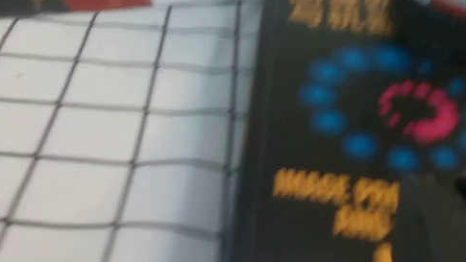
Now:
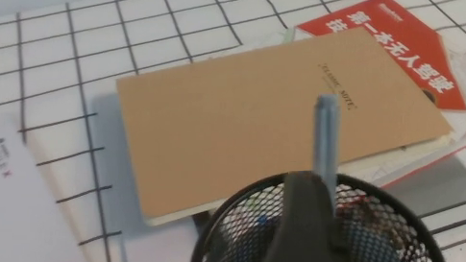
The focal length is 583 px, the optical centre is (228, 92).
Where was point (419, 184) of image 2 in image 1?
out of view
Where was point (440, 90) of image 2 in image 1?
out of view
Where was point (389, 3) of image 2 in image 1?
out of view
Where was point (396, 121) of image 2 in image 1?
out of view
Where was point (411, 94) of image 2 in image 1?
out of view
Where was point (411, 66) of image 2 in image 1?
out of view
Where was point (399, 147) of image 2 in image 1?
out of view
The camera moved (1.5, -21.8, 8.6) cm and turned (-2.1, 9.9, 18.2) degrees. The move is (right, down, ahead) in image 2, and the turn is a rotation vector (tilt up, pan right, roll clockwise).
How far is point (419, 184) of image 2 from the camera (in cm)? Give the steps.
Same point in image 1: out of view, so can't triangulate
Estimated depth ~ 39.2 cm
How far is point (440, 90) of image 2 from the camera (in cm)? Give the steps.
Same point in image 1: out of view, so can't triangulate
Estimated depth ~ 43.5 cm
